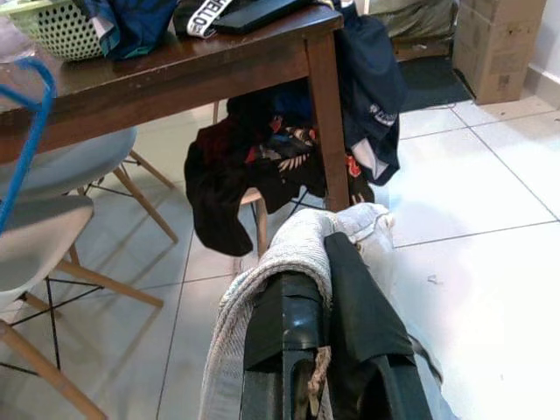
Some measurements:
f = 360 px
the spot at (504, 210) camera distance: 99.2cm.
the spot at (220, 73) camera distance: 48.7cm.
the spot at (332, 406) camera distance: 6.5cm.
the spot at (192, 280) camera distance: 113.1cm.
the spot at (276, 81) camera distance: 51.6cm.
